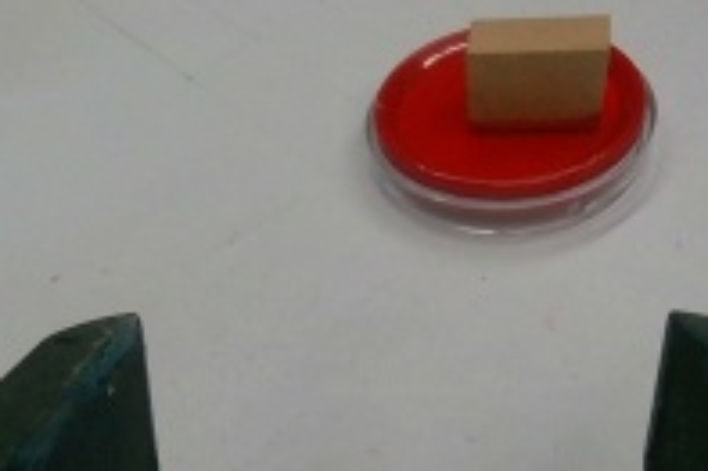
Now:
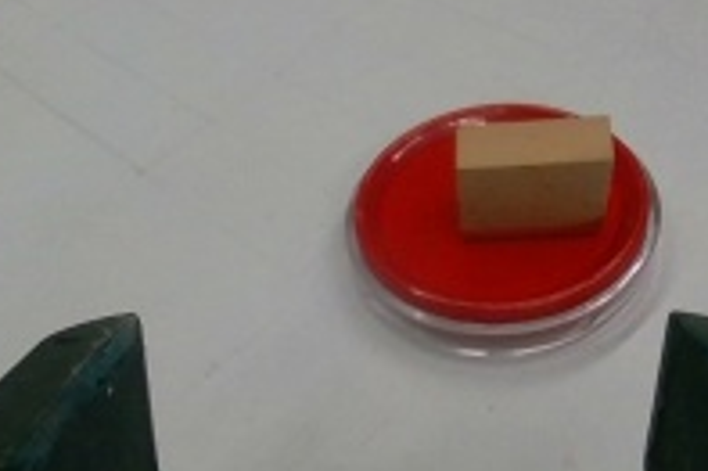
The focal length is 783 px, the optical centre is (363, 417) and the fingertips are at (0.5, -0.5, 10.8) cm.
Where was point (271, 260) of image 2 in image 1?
[298, 152]
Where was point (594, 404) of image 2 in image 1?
[583, 280]
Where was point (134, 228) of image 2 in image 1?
[176, 123]
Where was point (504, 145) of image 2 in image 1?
[513, 39]
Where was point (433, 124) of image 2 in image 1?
[454, 36]
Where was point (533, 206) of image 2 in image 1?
[536, 96]
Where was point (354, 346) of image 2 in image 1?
[364, 225]
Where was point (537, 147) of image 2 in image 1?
[543, 40]
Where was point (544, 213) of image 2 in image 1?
[546, 105]
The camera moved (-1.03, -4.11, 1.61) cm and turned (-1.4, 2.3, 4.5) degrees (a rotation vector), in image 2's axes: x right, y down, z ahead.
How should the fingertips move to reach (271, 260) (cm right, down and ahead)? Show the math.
Same point in image 1: (298, 152)
Lens distortion: small
With the camera's turn undone = (298, 152) rotated by (1.4, -2.3, -4.5) degrees = (244, 136)
Shift in y = 136 − 260 = -124 px
Pixels from centre = 136 − 417 = -281 px
Depth = (focal length × move down − pixels from centre × move ahead) / shift = (783 × (-4.11) − (-281) × 1.61) / (-124) = (-3218.13 − (-452.41)) / (-124) = -2765.72 / (-124) = 22.3 cm
Right of the camera = (x − centre x) × depth / focal length = (271 − 363) × 22.3 / 783 = -2.6 cm
Down from the camera = (y − centre y) × depth / focal length = (260 − 417) × 22.3 / 783 = -4.5 cm
Offset = (right, down, depth) − fingertips = (-2.6, -4.5, 22.3) − (0.5, -0.5, 10.8) = (-3.1, -4.0, 11.5) cm
Between the fingers? no
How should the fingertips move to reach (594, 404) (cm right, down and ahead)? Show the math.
Same point in image 1: (583, 280)
Lens distortion: small
With the camera's turn undone = (583, 280) rotated by (1.4, -2.3, -4.5) degrees = (538, 246)
Shift in y = 246 − 404 = -158 px
Pixels from centre = 246 − 417 = -171 px
Depth = (focal length × move down − pixels from centre × move ahead) / shift = (783 × (-4.11) − (-171) × 1.61) / (-158) = (-3218.13 − (-275.31)) / (-158) = -2942.82 / (-158) = 18.6 cm
Right of the camera = (x − centre x) × depth / focal length = (594 − 363) × 18.6 / 783 = 5.5 cm
Down from the camera = (y − centre y) × depth / focal length = (404 − 417) × 18.6 / 783 = -0.3 cm
Offset = (right, down, depth) − fingertips = (5.5, -0.3, 18.6) − (0.5, -0.5, 10.8) = (5.0, 0.2, 7.8) cm
Between the fingers? no
